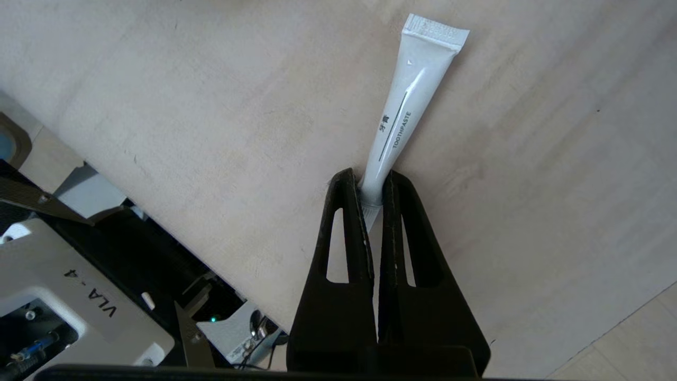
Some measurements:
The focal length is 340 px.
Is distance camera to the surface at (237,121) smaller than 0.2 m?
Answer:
Yep.
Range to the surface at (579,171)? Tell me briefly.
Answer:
Looking through the camera, the surface at (579,171) is about 0.119 m away.
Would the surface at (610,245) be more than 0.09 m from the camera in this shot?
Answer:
Yep.
